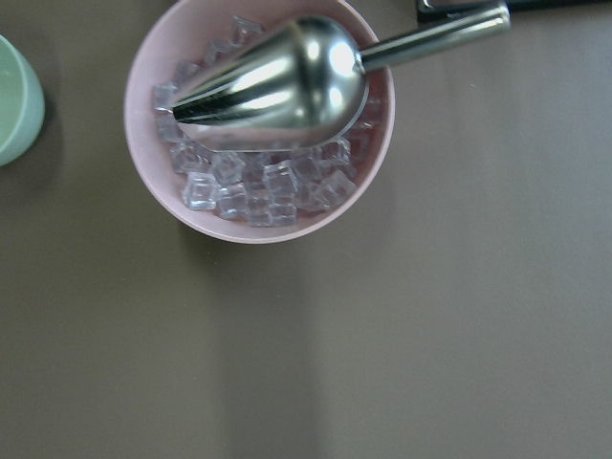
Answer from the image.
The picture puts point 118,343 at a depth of 42.3cm.
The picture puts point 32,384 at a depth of 42.9cm.
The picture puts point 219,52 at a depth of 36.2cm.
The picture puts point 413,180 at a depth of 40.4cm.
